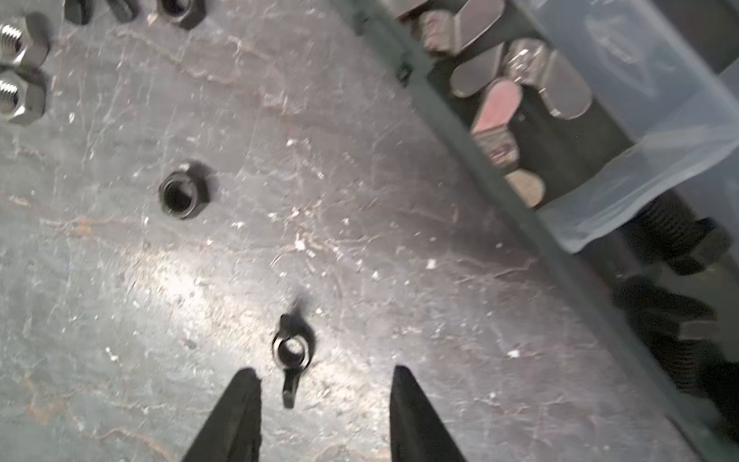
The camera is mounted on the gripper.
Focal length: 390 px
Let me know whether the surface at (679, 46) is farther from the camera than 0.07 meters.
yes
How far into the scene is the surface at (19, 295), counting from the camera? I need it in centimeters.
~20.1 centimeters
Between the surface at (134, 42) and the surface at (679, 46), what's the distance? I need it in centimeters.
~23.1 centimeters
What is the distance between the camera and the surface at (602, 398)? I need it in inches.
~7.8 inches
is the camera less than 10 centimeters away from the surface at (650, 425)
no
